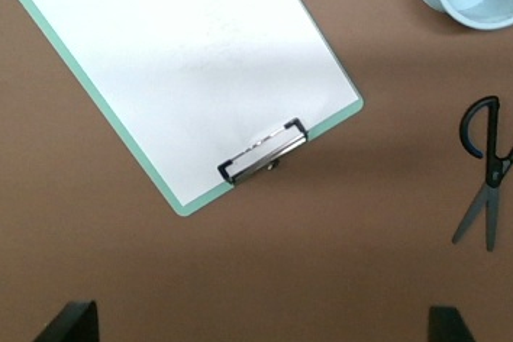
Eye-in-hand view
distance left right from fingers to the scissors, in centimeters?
right by 20.7 cm
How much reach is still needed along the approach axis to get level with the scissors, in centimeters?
39.5 cm
